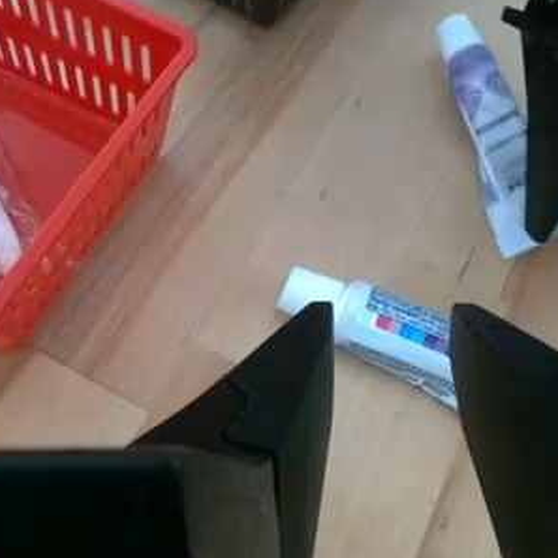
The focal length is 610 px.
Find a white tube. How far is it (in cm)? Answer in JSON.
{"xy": [391, 329], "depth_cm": 19.0}
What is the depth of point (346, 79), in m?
0.257
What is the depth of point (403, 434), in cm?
19.9
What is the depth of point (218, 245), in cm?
21.7
